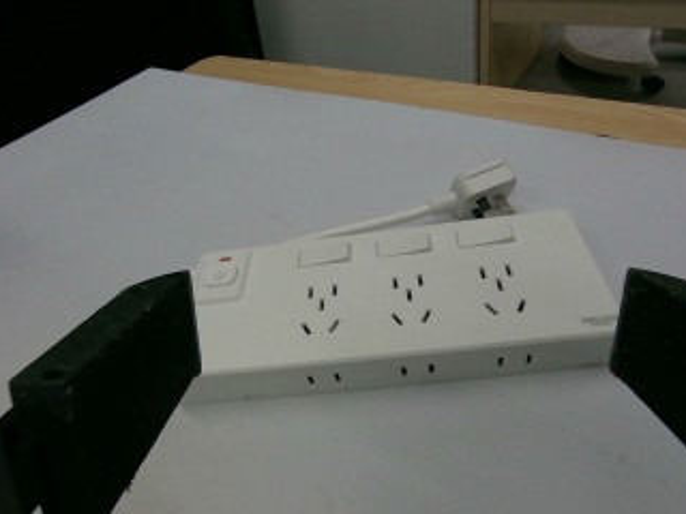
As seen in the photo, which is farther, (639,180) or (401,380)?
(639,180)

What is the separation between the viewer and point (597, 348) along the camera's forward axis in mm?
200

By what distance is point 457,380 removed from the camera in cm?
21.6

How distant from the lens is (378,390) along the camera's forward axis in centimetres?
22.1

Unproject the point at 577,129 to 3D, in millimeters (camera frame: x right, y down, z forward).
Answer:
(191, -104, 370)

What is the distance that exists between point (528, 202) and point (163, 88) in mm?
463

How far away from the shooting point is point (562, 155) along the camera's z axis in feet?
1.081

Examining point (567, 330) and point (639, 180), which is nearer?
point (567, 330)

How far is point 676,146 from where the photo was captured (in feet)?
1.085

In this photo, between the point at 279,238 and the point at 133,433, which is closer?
the point at 133,433

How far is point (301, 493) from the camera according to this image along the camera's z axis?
19.4 centimetres

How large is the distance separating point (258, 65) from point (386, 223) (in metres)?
0.435

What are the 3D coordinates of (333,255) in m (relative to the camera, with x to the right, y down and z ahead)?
(-0.005, -0.001, 0.257)

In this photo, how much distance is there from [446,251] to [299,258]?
82 mm

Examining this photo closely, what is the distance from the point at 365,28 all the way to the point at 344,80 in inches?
44.20

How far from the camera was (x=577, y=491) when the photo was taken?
173mm

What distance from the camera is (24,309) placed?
0.315 m

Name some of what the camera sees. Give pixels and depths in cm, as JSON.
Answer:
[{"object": "strip", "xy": [399, 307], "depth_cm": 22.4}]
